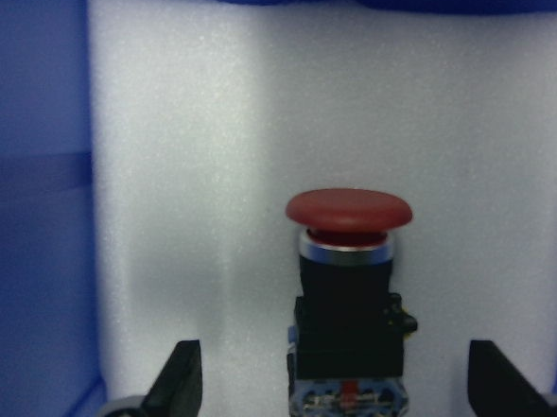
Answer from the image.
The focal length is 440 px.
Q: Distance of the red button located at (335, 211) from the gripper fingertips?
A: ~2.5 inches
